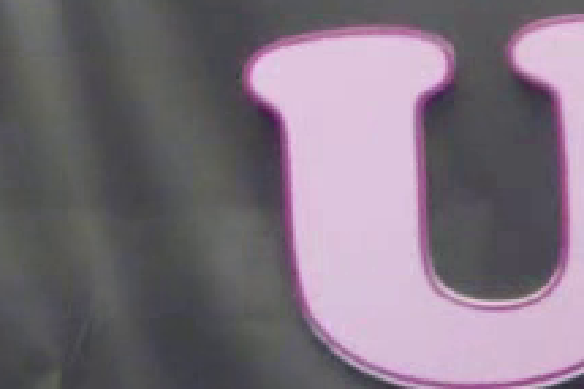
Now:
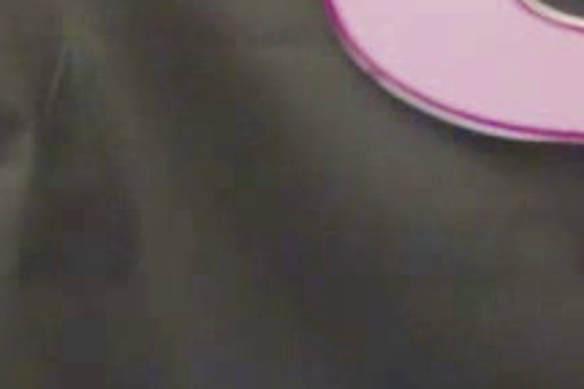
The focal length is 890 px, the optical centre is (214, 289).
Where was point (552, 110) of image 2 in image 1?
[455, 368]
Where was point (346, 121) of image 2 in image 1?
[304, 378]
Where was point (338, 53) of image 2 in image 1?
[302, 328]
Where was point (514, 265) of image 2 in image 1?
out of view
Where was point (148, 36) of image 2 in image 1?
[163, 300]
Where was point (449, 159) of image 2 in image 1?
out of view
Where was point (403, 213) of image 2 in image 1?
out of view
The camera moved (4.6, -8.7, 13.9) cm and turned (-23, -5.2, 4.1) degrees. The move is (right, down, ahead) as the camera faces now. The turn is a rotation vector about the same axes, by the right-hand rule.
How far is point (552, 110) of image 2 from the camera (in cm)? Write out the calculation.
Same point in image 1: (455, 368)
Lens distortion: too large to triangulate
Estimated depth ≈ 39.4 cm
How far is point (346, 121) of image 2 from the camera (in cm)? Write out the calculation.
Same point in image 1: (304, 378)
Lens distortion: too large to triangulate
Estimated depth ≈ 43.9 cm
